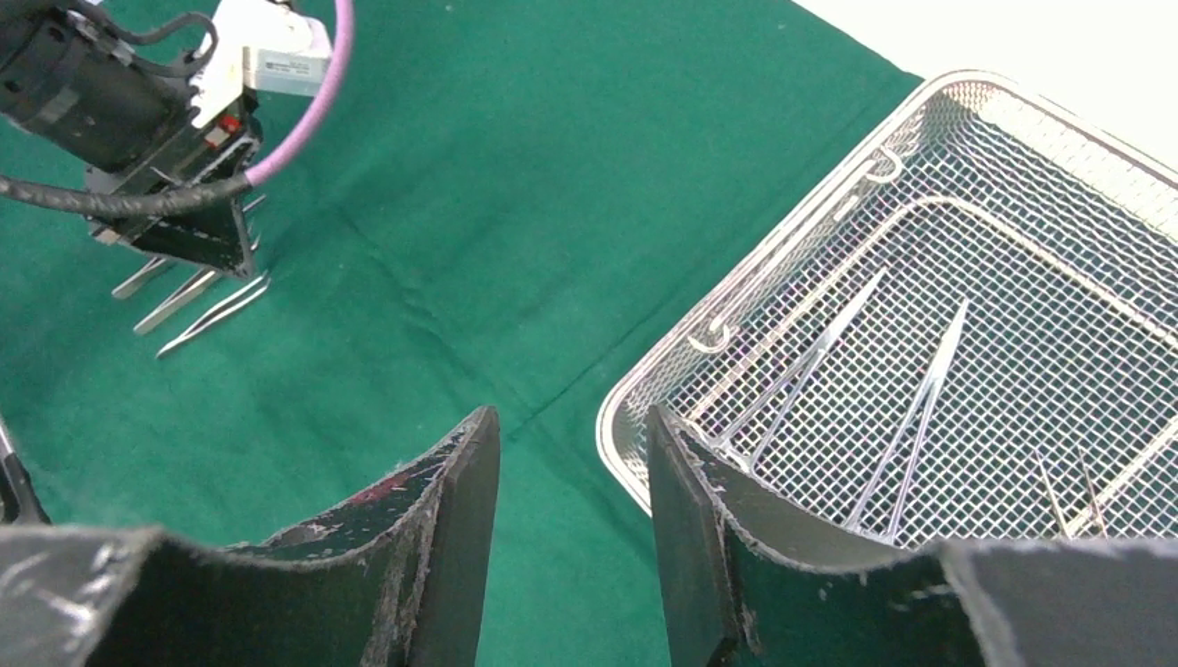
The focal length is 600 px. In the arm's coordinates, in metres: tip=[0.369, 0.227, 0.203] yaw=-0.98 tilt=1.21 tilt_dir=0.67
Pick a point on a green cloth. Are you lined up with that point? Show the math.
Green cloth: pixel (566, 152)
Spot straight below the gripper: (635, 473)
Gap right in the image ≈ -0.048 m
Gap up in the image ≈ 0.210 m
Image right, in the arm's axes = (cos(yaw), sin(yaw)) = (cos(-0.98), sin(-0.98)) = (0.557, -0.830)
Image up, in the arm's axes = (-sin(yaw), cos(yaw)) = (0.830, 0.557)
Move = gap right · image right + gap up · image up = -0.048 · (0.557, -0.830) + 0.210 · (0.830, 0.557) = (0.148, 0.157) m
Target = tip + move = (0.369, 0.227) + (0.148, 0.157) = (0.517, 0.384) m
Distance to move = √(0.148² + 0.157²) = 0.216 m
Lined up (within 0.02 m)? 0.216 ≥ 0.02, so no
